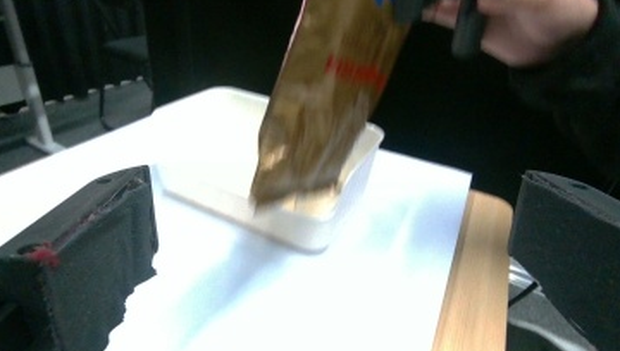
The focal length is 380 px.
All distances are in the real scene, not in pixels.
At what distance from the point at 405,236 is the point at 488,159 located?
471 mm

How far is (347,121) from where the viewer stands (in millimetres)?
233

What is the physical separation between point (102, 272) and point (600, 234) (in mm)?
90

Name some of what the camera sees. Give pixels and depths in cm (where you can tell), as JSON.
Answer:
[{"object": "bag", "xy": [321, 93], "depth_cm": 20.1}, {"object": "tray", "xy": [210, 128]}]

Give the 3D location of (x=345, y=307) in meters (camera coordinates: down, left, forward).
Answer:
(0.112, -0.029, 0.319)

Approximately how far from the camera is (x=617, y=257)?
65mm

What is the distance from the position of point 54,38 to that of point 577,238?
2.532 m

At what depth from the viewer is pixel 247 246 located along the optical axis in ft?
1.211

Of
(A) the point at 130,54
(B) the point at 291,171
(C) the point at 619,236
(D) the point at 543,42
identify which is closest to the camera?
(C) the point at 619,236

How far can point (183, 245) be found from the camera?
362mm

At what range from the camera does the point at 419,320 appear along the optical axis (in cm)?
31.4

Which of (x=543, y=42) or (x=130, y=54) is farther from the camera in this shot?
(x=130, y=54)

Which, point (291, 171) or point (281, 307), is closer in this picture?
point (291, 171)

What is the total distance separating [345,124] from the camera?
0.232m

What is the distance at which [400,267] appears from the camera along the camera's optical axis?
366mm

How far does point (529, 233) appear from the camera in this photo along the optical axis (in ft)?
0.280

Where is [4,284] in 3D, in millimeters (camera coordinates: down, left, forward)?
(16, 44, 53)
